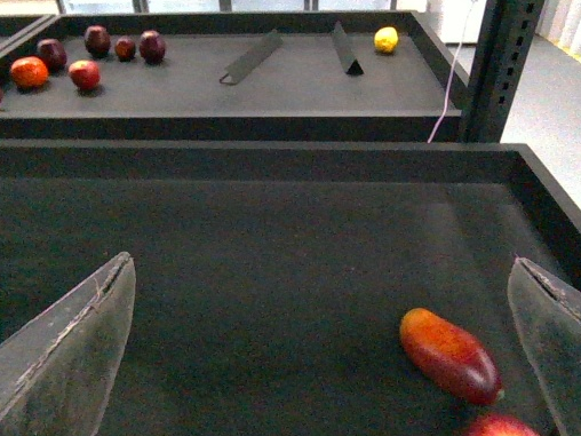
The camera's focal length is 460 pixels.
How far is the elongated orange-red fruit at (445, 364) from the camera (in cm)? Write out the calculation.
Actual size ≈ 6.6 cm
Edge pixels: (434, 383), (465, 330)
Size in the image = √((465 − 434)² + (383 − 330)²) = 61 px
Distance from the camera = focal length × actual size / size in the image = 460 × 6.6 / 61 = 49.8 cm
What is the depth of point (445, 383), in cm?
47.6
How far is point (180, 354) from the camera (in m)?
0.544
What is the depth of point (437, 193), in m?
0.799
